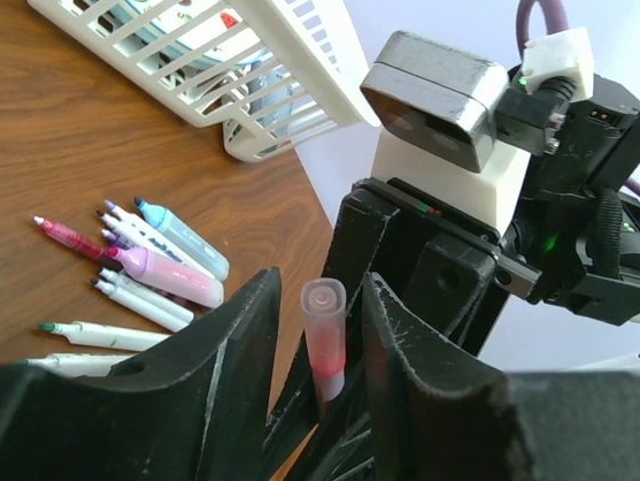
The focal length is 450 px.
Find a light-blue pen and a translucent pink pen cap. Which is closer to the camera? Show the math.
Light-blue pen: at (157, 215), depth ~ 34.3 cm
Translucent pink pen cap: at (323, 296), depth ~ 14.3 cm
Comparison: 14.3 < 34.3
Closer to the camera: translucent pink pen cap
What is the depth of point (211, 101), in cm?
42.4
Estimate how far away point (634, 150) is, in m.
0.211
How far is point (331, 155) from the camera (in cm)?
74.4
